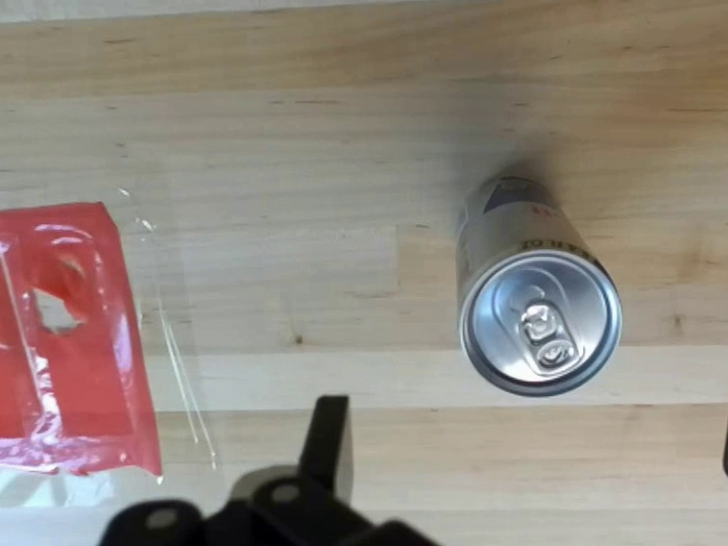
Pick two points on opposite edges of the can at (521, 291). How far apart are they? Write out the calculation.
Physical span ≈ 4.9 cm
Edges: (460, 337), (585, 246)
Span in pixels = sqrt((585 - 460)^2 + (337 - 246)^2) = 155 px
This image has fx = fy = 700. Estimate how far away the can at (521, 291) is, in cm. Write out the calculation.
Depth = focal length * physical span / span in pixels = 700 * 4.9 / 155 = 22.1 cm
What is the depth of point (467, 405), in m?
0.386
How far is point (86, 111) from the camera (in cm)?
33.7
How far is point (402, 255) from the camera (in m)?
0.356
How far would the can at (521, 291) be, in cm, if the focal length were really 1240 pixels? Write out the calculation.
Depth = focal length * physical span / span in pixels = 1240 * 4.9 / 155 = 39.2 cm
